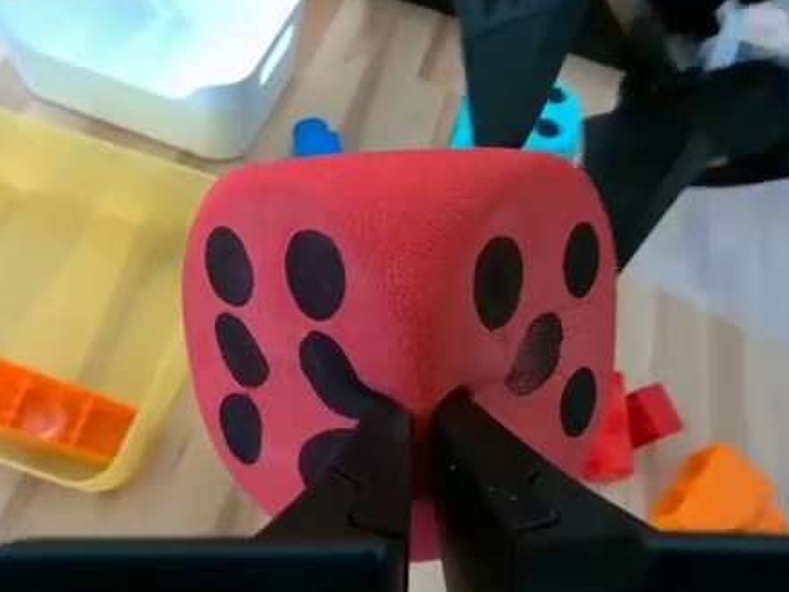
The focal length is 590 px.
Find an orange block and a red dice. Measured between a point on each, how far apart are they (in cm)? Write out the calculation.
Orange block: at (0, 396), depth ≈ 29.0 cm
Red dice: at (401, 271), depth ≈ 9.7 cm
Offset in the image plane ≈ 19.4 cm
Depth offset = 29.0 - 9.7 = 19.3 cm
Straight-line distance = √(offset in the image plane² + depth offset²) = √(19.4² + 19.3²) = 27.4 cm
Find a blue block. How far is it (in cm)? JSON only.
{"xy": [553, 136], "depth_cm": 39.8}
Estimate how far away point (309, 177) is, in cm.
10.7
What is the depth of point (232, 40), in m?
0.49
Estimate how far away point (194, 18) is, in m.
0.49
